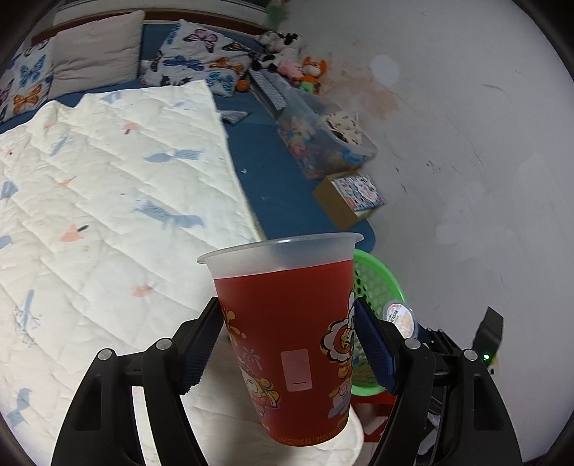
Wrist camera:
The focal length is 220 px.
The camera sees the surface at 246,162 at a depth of 80.3 centimeters.
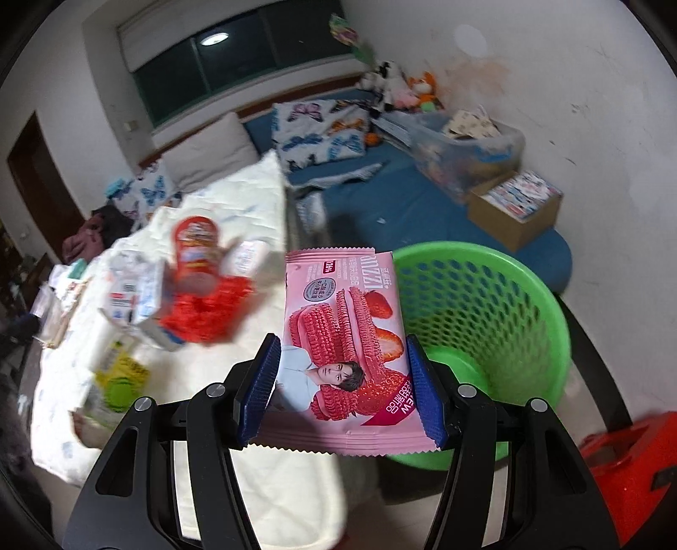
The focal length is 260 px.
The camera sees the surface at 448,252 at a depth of 32.5 centimeters.
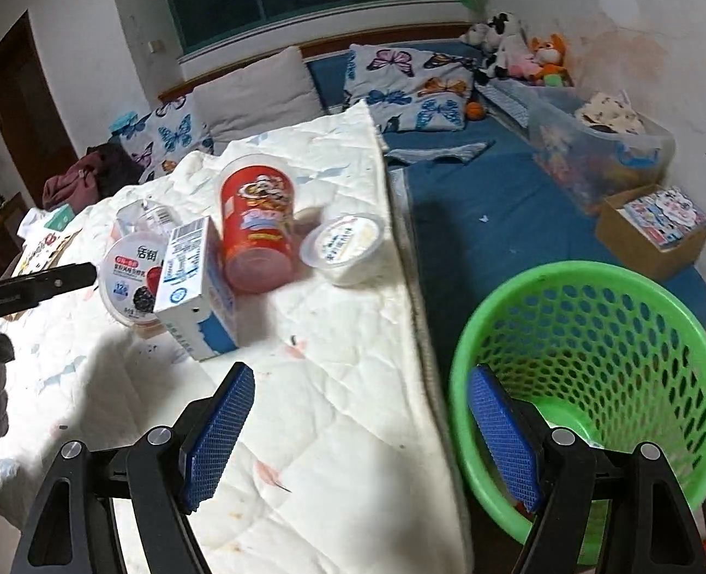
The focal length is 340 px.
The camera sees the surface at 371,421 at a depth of 19.0 centimeters.
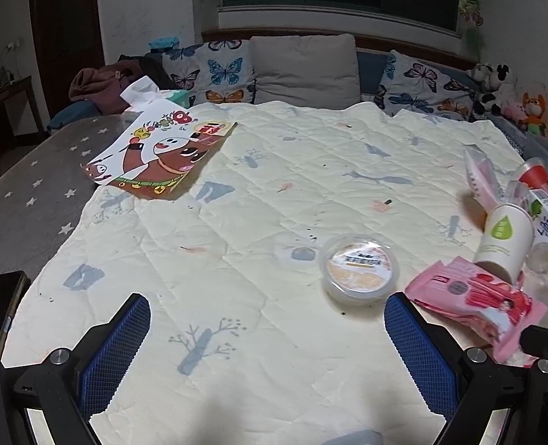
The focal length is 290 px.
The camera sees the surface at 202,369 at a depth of 19.2 centimeters.
